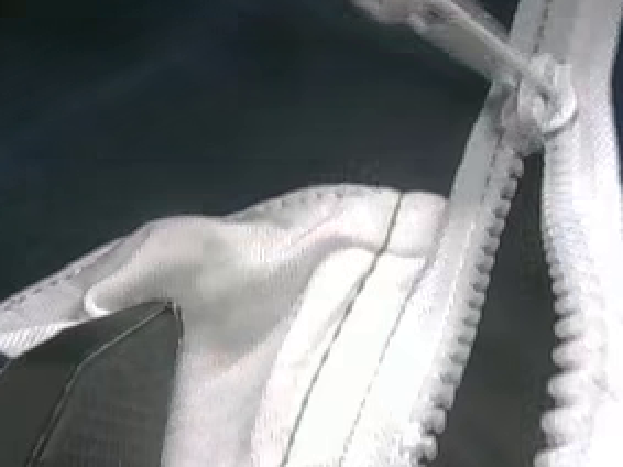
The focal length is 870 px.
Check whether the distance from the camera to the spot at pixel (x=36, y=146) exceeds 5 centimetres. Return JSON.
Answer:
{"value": true}
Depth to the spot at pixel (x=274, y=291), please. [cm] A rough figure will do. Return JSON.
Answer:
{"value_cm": 11}
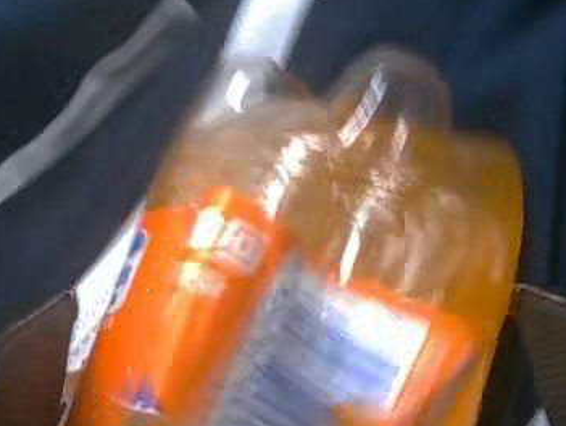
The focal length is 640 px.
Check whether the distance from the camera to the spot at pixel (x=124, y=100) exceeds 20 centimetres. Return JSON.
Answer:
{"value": false}
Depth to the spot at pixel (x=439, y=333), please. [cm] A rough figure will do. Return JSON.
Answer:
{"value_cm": 9}
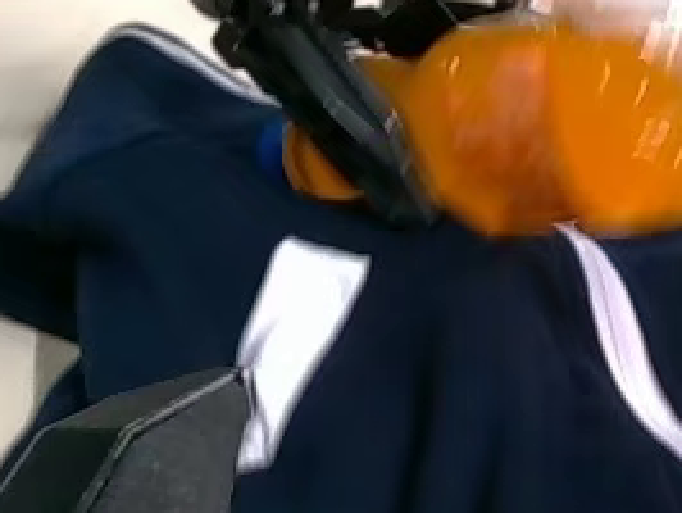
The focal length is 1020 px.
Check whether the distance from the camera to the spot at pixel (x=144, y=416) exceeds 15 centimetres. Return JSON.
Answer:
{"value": false}
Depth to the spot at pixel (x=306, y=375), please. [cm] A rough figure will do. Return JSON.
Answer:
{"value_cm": 24}
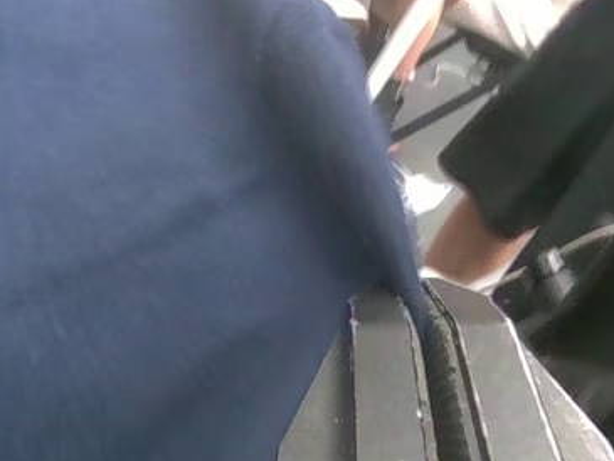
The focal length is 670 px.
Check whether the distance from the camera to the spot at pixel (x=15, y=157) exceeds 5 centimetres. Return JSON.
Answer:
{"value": true}
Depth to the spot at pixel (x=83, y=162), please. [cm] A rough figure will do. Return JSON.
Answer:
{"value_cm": 12}
